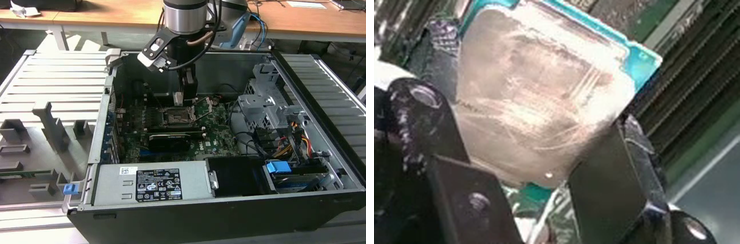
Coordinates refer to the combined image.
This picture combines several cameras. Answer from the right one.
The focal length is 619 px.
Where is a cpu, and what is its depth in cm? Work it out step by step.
Location: (535, 89)
Opposite edges: (459, 48), (601, 130)
Size in the image = √((601 − 459)² + (130 − 48)²) = 164 px
Physical size ≈ 3.9 cm
Depth = focal length × physical size / size in the image = 619 × 3.9 / 164 = 14.7 cm
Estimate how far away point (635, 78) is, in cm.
14.3
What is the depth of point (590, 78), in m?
0.140
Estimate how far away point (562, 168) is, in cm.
15.4
